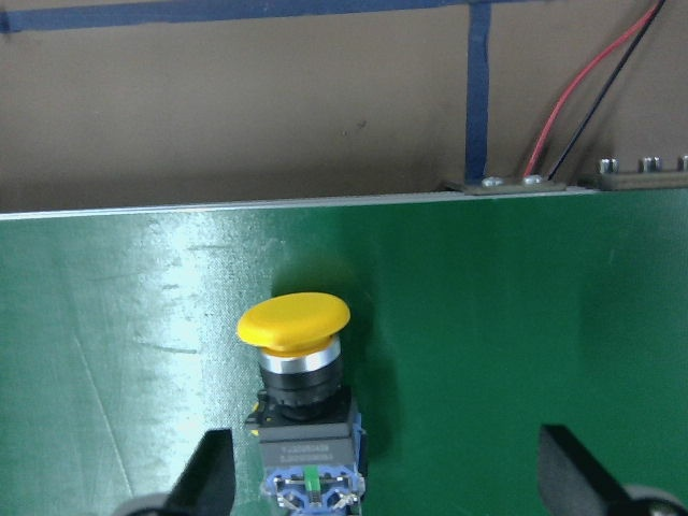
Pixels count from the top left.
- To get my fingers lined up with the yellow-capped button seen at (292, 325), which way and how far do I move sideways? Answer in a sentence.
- The horizontal offset in the image from the tool tip to the yellow-capped button seen at (292, 325) is 3.0 centimetres to the left.
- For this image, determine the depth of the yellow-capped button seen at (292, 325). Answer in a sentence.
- Relative to the camera, the yellow-capped button seen at (292, 325) sits at a depth of 16.9 centimetres.
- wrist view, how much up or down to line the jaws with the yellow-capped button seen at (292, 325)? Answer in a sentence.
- Measured in the wrist cam image, the yellow-capped button seen at (292, 325)'s vertical distance from the end effector's aim line is 3.4 centimetres up.
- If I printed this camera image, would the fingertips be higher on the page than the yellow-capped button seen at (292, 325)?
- No.
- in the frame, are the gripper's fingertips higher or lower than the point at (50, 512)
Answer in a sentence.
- In the frame, the gripper's fingertips appear higher than the point at (50, 512).
